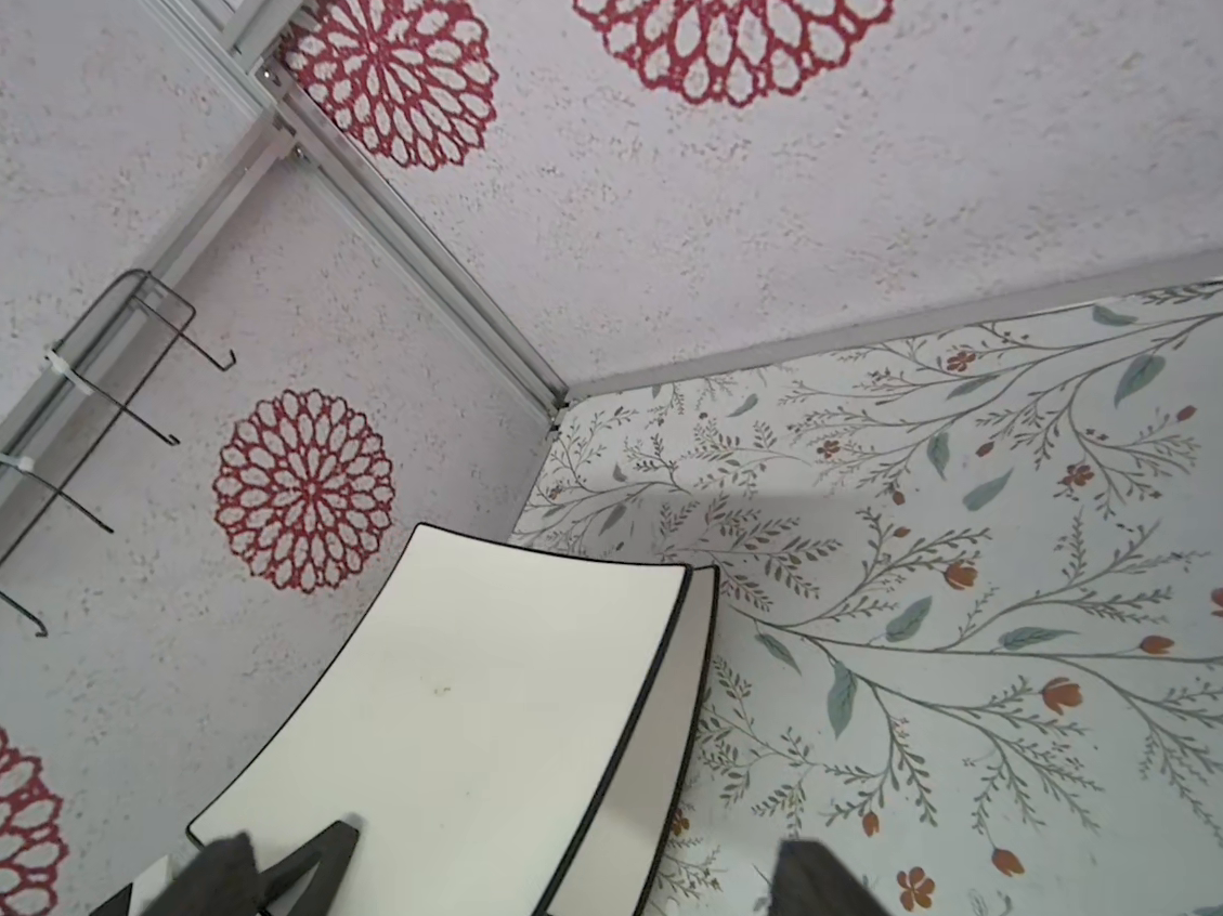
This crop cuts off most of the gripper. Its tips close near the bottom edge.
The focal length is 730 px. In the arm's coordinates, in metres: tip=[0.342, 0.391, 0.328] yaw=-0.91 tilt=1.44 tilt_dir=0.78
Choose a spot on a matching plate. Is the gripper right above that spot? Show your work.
Matching plate: pixel (680, 737)
Where the gripper would land: below the image
Gap right in the image ≈ -0.112 m
Gap up in the image ≈ 0.210 m
Image right, in the arm's axes = (cos(yaw), sin(yaw)) = (cos(-0.91), sin(-0.91)) = (0.614, -0.790)
Image up, in the arm's axes = (-sin(yaw), cos(yaw)) = (0.790, 0.614)
Move = gap right × image right + gap up × image up = -0.112 × (0.614, -0.790) + 0.210 × (0.790, 0.614) = (0.097, 0.217) m
Target = tip + move = (0.342, 0.391) + (0.097, 0.217) = (0.439, 0.608) m
Distance to move = √(0.097² + 0.217²) = 0.238 m
Lined up (within 0.02 m)? 0.238 ≥ 0.02, so no
